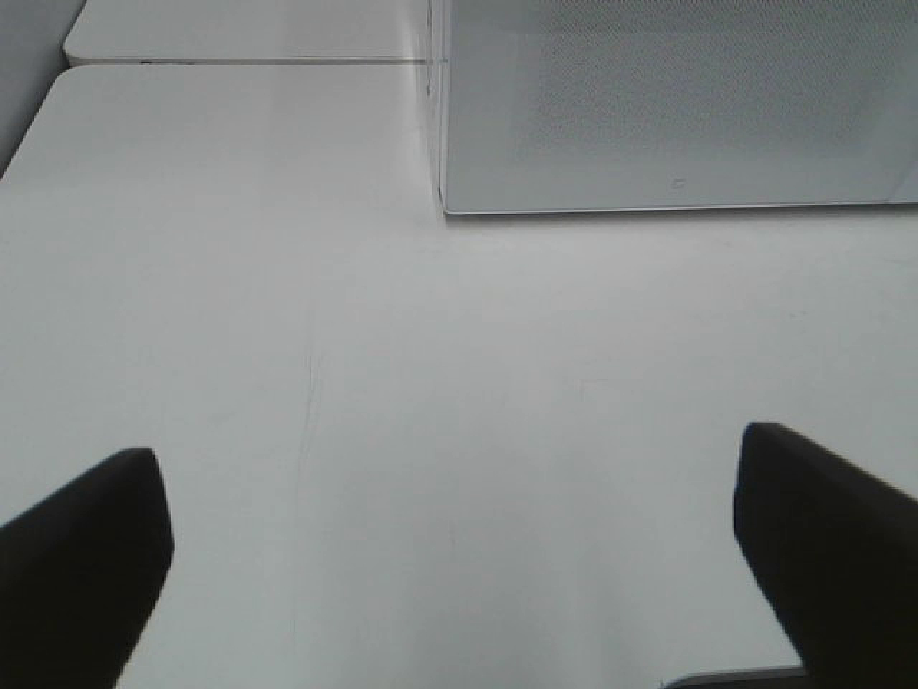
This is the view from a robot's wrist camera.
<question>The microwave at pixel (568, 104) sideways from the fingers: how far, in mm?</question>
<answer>right: 78</answer>
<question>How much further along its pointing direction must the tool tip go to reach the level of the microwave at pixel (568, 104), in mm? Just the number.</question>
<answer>377</answer>
